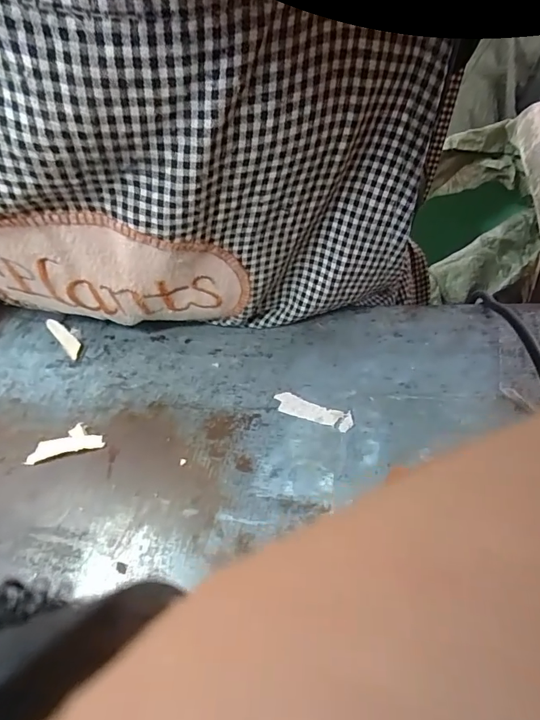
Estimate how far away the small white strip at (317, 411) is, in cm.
19.7
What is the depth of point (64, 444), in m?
0.194
